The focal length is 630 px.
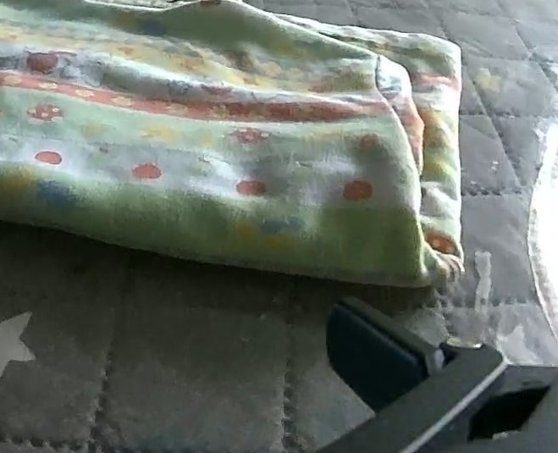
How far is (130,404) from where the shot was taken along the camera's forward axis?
170 millimetres

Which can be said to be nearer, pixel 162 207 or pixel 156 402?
pixel 156 402

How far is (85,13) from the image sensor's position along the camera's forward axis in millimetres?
284

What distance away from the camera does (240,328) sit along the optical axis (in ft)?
0.64

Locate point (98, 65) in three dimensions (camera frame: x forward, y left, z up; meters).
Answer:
(0.249, 0.075, 0.068)

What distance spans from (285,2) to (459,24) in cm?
10.8

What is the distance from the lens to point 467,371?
90mm

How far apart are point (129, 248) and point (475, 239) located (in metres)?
0.13

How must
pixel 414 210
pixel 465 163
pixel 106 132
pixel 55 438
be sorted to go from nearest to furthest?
1. pixel 55 438
2. pixel 414 210
3. pixel 106 132
4. pixel 465 163

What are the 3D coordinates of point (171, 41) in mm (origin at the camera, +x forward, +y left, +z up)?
(273, 47, 84)

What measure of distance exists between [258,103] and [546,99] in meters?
0.17

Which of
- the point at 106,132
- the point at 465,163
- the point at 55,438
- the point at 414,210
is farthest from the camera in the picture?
the point at 465,163

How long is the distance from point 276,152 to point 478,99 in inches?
5.62

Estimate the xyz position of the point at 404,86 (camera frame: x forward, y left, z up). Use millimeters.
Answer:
(259, -55, 57)

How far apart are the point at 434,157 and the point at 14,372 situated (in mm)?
172

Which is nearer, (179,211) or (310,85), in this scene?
(179,211)

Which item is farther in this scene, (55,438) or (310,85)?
(310,85)

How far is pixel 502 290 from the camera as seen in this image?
0.705 feet

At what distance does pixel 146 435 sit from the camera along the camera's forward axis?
6.48 inches

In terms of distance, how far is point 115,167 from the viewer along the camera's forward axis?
0.20 meters

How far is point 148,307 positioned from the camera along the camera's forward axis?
0.641 ft

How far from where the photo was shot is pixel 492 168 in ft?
0.86

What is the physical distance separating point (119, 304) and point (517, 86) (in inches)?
9.27
